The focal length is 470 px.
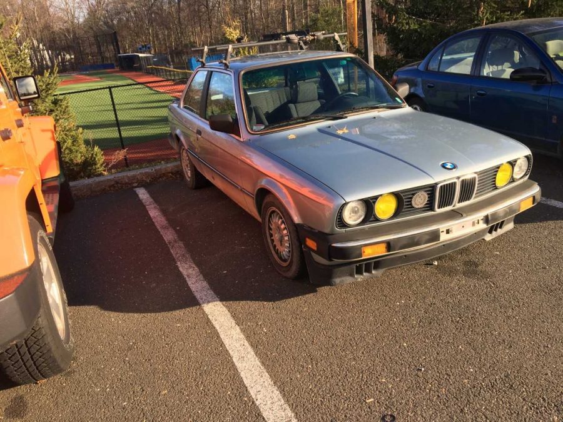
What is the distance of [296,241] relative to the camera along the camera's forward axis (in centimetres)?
349

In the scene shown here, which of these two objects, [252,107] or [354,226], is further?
[252,107]

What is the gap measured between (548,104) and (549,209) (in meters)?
1.24

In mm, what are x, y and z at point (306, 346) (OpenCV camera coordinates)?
(165, 884, 3086)

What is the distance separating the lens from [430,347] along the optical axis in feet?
9.69

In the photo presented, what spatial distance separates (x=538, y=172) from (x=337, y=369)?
4.25m

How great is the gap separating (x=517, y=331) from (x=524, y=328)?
0.20 feet

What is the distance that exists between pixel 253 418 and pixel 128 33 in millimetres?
73110

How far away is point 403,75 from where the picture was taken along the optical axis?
284 inches

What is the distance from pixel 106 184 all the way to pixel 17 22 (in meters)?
2.92

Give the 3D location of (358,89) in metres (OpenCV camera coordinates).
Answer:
(0.77, -1.22, 4.76)

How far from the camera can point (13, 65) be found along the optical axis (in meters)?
7.12

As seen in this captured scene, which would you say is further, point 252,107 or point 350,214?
point 252,107

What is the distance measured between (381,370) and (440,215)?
115cm

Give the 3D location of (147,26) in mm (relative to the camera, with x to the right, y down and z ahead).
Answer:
(-17553, -24254, 62250)

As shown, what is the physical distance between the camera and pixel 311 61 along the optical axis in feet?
15.5

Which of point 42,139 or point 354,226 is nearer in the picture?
point 354,226

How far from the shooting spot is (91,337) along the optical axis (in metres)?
3.41

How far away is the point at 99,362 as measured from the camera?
3.14 metres

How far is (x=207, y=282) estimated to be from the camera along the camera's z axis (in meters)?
4.02

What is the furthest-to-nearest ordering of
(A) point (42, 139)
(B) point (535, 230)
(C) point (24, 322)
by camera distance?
(A) point (42, 139)
(B) point (535, 230)
(C) point (24, 322)

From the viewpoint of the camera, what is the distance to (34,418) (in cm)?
272

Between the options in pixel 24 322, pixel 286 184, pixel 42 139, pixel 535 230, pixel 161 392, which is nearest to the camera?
pixel 24 322
